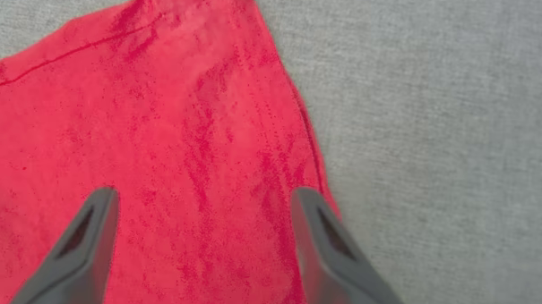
**Question:** Next: the surface at (335,152) or the surface at (56,274), which is closer to the camera?
A) the surface at (335,152)
B) the surface at (56,274)
**Answer:** B

**Question:** How far is the surface at (478,124) from where the picture was taken?
A) 21.8in
B) 35.4in
C) 13.4in
D) 8.3in
**Answer:** D

**Question:** Guess how far the surface at (167,12) is from the lens.
A) 8.6in
B) 2.7in
C) 4.8in
D) 15.4in
**Answer:** A

**Question:** I'd like the distance from the camera to the surface at (236,37).
A) 8.5in
B) 16.1in
**Answer:** A

**Question:** How much is the distance from the surface at (56,274) to the surface at (276,128)?
A) 12.2in
B) 26.6in
C) 5.6in
**Answer:** C

**Question:** From this vantage point, how far off is the surface at (481,213)?
A) 5.0in
B) 7.9in
**Answer:** B

**Question:** For this image, determine the depth of the surface at (276,128).
A) 5.4in
B) 8.0in
**Answer:** B

